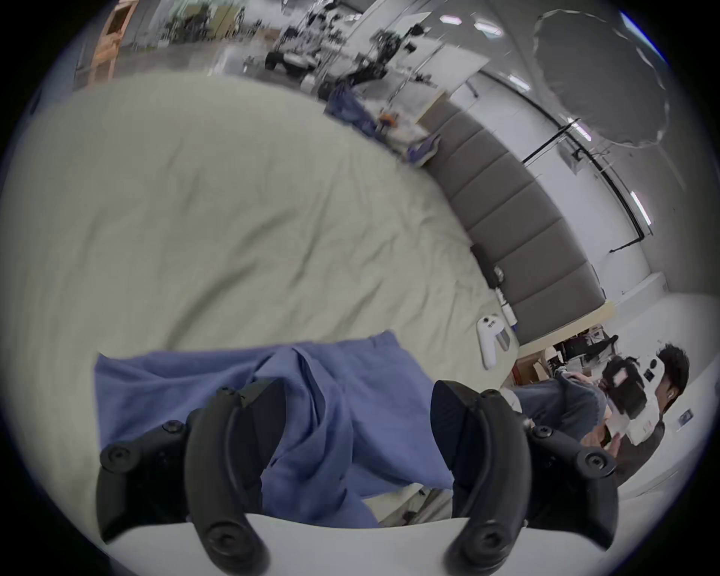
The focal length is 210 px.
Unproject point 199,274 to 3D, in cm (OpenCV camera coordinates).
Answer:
(-15.7, -1.4, 17.0)

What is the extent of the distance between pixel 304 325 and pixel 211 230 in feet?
0.496

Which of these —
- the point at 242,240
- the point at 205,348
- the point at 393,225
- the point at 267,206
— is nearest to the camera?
the point at 205,348

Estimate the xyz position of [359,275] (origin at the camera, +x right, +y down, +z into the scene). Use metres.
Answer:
(-0.002, -0.020, 0.302)

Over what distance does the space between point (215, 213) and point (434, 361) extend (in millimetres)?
373

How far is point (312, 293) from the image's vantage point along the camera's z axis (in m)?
0.243

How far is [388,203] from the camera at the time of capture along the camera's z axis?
0.459 m

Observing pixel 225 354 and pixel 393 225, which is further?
pixel 393 225

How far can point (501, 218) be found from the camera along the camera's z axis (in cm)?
62.6

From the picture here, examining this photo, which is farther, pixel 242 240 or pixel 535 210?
pixel 535 210

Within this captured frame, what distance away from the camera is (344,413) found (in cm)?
16.9

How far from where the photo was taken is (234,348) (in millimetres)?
164

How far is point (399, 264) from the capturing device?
37.2 cm

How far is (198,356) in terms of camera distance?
0.132m

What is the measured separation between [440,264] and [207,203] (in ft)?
1.529

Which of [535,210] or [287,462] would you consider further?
[535,210]

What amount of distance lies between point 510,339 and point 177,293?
78.4cm

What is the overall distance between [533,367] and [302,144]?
7.173ft

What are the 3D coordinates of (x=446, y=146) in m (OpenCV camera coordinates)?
(0.376, -0.620, 0.744)

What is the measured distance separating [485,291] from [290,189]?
596mm

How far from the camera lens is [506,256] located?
2.064 feet

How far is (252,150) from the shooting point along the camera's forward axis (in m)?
0.288

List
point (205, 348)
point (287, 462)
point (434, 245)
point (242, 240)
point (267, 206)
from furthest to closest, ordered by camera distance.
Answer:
point (434, 245), point (267, 206), point (242, 240), point (205, 348), point (287, 462)
